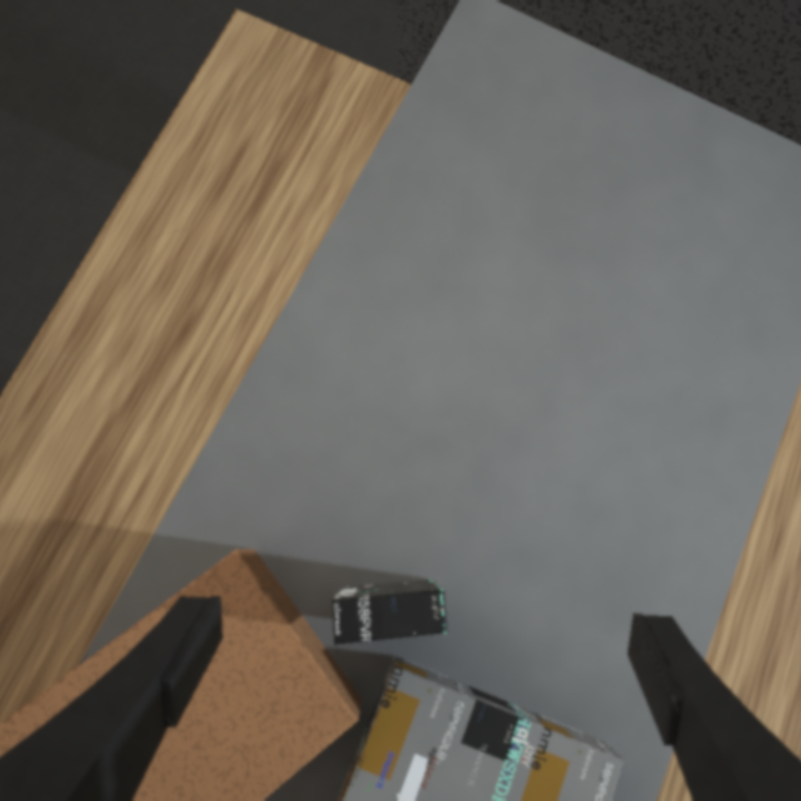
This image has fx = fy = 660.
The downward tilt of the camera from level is 78°.
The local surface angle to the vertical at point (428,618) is 90°.
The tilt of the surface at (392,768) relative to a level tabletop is 0°.
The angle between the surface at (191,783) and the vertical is 90°.
